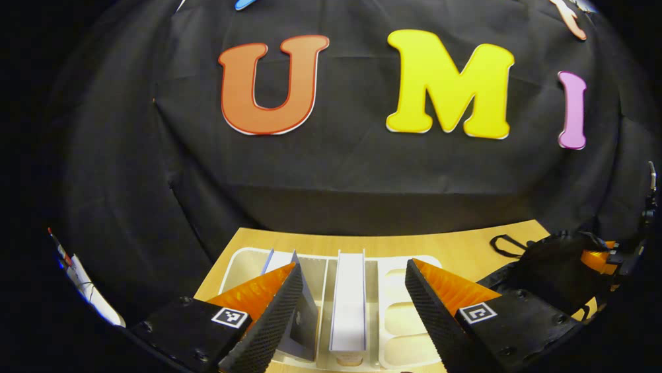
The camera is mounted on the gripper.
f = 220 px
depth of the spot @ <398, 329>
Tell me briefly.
8 inches, roughly.
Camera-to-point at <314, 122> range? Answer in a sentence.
The depth is 19 inches.
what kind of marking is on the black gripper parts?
black and white square tags
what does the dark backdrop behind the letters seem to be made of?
it looks like it's made of black fabric.
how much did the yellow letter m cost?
can't tell from the photo
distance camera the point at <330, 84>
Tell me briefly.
Close to 17 inches.
